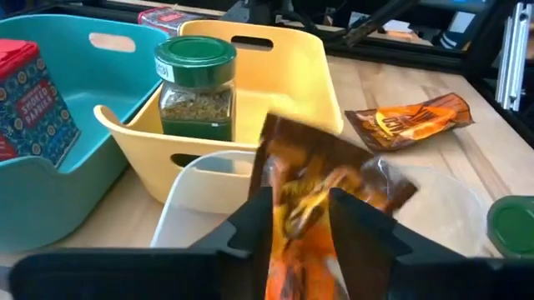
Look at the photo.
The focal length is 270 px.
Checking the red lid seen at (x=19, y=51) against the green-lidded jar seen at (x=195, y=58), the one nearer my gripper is the green-lidded jar.
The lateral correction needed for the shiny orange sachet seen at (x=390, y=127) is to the right.
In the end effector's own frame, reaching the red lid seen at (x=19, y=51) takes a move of 7.1 inches left, 2.3 inches up and 3.8 inches forward.
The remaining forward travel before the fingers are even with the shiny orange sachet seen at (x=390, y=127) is 7.5 inches.
